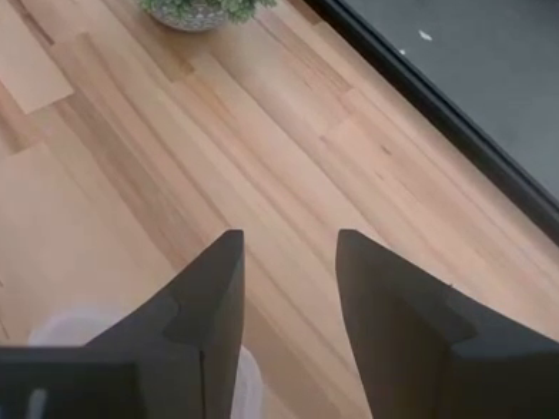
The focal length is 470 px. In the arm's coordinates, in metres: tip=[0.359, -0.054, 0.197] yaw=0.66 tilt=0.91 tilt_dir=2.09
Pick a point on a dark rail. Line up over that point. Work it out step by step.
Dark rail: pixel (471, 150)
Going straight down, the gripper lands at: (210, 367)
Gap right in the image ≈ 0.232 m
Gap up in the image ≈ 0.192 m
Image right, in the arm's axes = (cos(yaw), sin(yaw)) = (cos(0.66), sin(0.66)) = (0.790, 0.613)
Image up, in the arm's axes = (-sin(yaw), cos(yaw)) = (-0.613, 0.790)
Move = gap right · image right + gap up · image up = 0.232 · (0.790, 0.613) + 0.192 · (-0.613, 0.790) = (0.066, 0.294) m
New position = tip + move = (0.359, -0.054) + (0.066, 0.294) = (0.425, 0.240) m
Distance to move = √(0.066² + 0.294²) = 0.301 m
Lined up before the move (within 0.02 m)? 0.301 ≥ 0.02, so no
